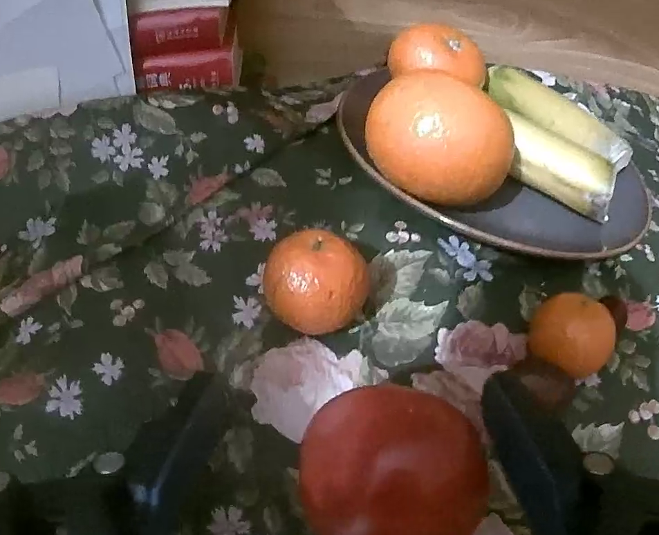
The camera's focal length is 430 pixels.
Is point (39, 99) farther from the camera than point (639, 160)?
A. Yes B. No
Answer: B
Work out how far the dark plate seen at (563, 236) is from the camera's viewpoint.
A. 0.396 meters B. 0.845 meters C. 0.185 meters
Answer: C
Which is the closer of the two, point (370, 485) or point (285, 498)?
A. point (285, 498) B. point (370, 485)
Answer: B
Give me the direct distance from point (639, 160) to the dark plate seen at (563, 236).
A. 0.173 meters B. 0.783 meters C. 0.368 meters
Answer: A
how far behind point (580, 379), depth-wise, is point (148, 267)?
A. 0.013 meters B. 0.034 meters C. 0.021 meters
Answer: B
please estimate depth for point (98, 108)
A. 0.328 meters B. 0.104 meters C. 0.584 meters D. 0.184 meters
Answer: D
